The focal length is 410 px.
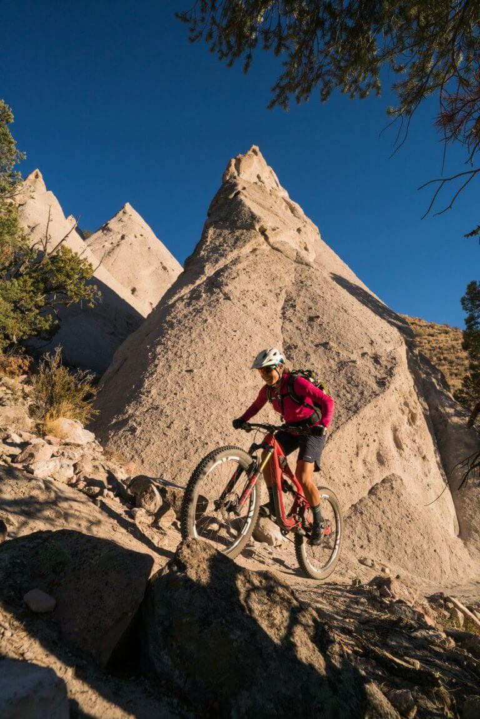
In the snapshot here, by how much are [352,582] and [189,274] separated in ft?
24.6

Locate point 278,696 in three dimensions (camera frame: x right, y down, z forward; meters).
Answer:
(0.17, 1.52, 1.84)

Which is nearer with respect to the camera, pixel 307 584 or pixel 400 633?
pixel 400 633

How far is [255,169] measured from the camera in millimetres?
14477

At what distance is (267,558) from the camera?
5062 millimetres

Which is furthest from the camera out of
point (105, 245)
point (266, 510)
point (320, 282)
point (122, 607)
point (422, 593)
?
point (105, 245)

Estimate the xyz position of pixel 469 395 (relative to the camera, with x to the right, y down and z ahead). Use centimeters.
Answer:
(684, 108, 1219)

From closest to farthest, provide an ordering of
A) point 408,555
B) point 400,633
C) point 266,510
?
point 400,633 < point 266,510 < point 408,555

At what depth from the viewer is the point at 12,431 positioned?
491cm

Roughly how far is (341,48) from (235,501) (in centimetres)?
503

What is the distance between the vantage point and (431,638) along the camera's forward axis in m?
3.44

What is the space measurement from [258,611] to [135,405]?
5154 mm

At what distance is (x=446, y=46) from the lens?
3719 millimetres

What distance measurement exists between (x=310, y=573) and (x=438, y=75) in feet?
18.9

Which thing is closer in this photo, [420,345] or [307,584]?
[307,584]

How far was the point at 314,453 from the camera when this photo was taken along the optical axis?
177 inches

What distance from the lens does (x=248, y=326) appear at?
28.2 ft

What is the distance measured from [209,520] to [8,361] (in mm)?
6149

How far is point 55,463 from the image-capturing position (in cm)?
427

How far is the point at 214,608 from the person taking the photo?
217cm

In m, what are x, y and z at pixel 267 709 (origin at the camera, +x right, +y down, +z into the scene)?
(0.12, 1.53, 1.78)

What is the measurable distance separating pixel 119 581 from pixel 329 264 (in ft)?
41.3

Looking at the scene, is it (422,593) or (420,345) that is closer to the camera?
(422,593)
